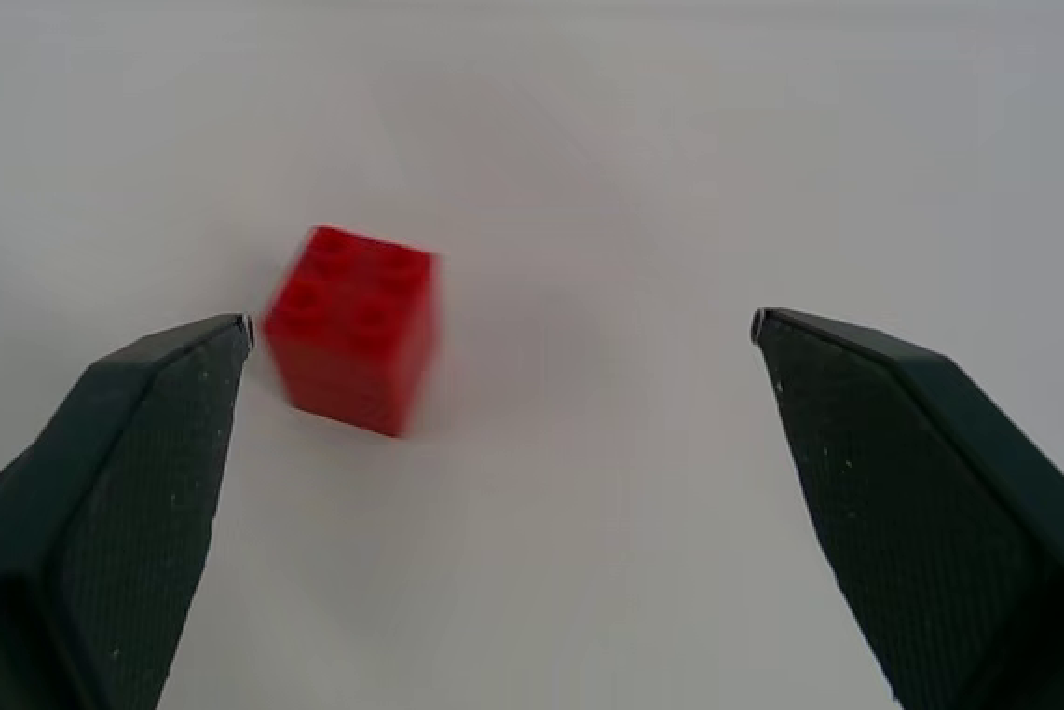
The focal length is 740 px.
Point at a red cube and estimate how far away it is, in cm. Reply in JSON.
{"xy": [351, 323], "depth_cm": 15.7}
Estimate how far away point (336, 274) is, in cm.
16.5
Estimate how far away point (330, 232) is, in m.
0.172
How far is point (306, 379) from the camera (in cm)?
16.7
